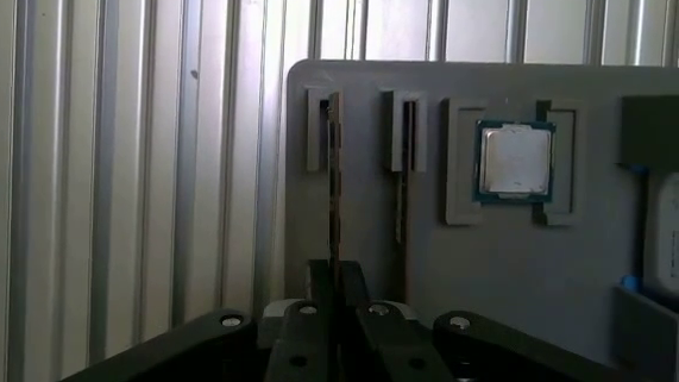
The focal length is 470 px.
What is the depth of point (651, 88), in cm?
22.7
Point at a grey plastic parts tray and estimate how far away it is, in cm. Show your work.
Position in the image: (540, 267)
Endpoints: (287, 206), (639, 215)
Span in the image = sqrt((639 - 287)**2 + (215 - 206)**2) = 352 px
True span ~ 17.3 cm
Distance from the camera = focal length * true span / span in the image = 470 * 17.3 / 352 = 23.1 cm
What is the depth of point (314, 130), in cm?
21.5
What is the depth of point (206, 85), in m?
0.227
